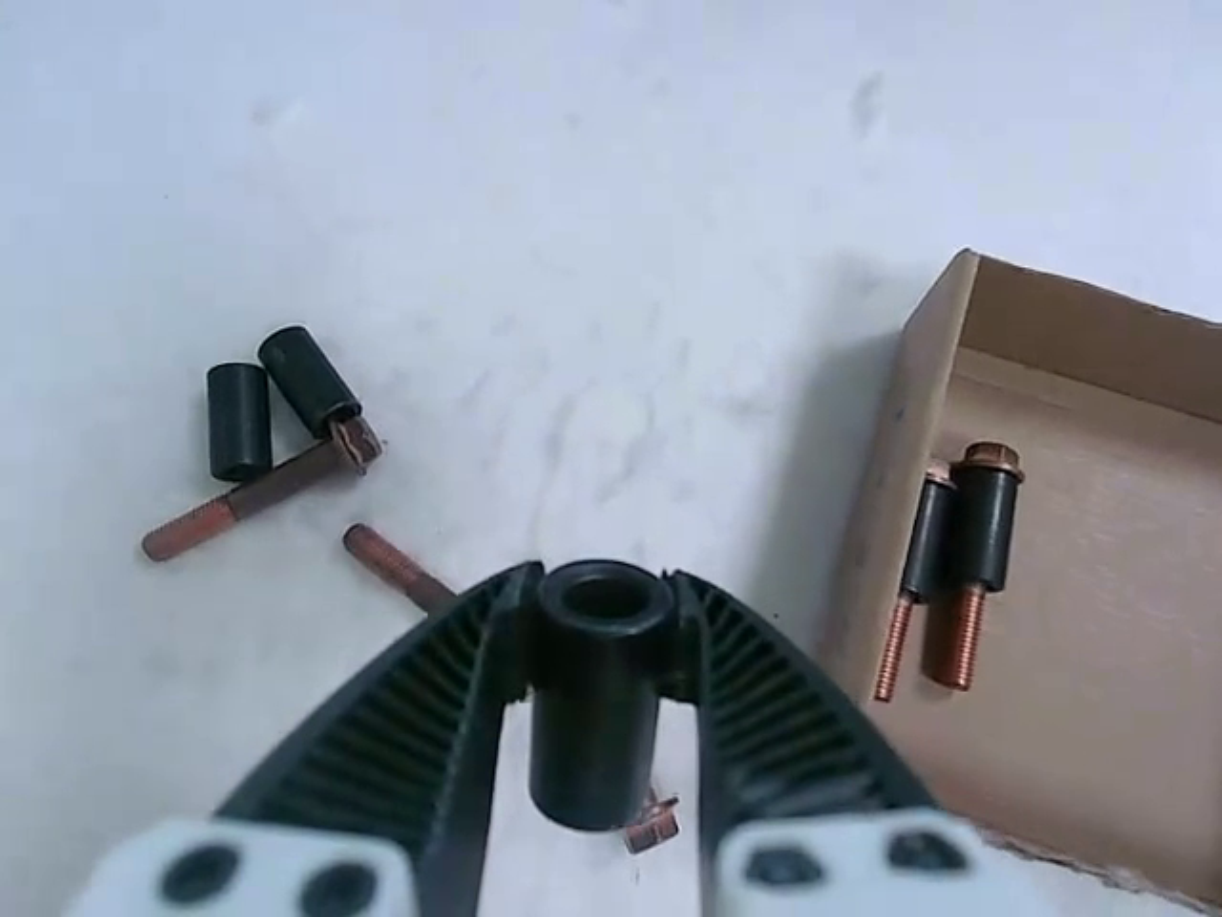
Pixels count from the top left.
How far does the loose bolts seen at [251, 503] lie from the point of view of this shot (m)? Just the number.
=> 0.261
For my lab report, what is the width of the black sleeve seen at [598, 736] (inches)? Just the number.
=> 0.7
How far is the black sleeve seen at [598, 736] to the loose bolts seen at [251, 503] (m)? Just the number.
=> 0.178
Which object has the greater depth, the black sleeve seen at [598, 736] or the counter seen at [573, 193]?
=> counter
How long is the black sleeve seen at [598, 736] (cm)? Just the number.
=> 4.1
